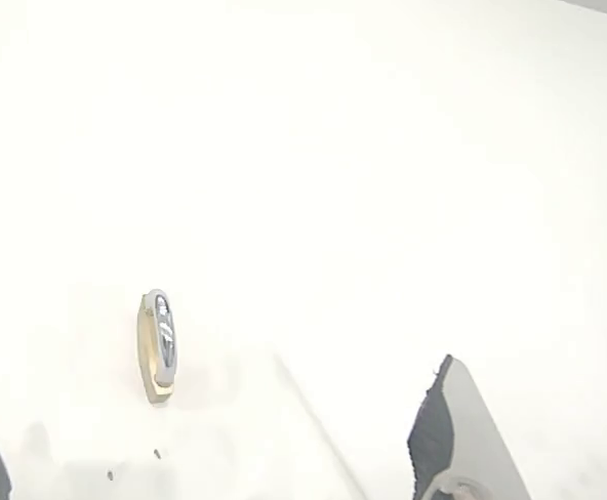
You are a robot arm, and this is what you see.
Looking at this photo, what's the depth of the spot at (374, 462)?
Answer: 246 mm.
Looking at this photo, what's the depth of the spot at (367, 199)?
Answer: 307 mm.
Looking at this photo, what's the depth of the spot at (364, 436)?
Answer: 249 mm.
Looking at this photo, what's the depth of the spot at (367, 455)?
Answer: 246 mm.
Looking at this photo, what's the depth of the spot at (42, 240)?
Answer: 224 mm.
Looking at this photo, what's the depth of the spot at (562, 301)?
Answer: 333 mm.
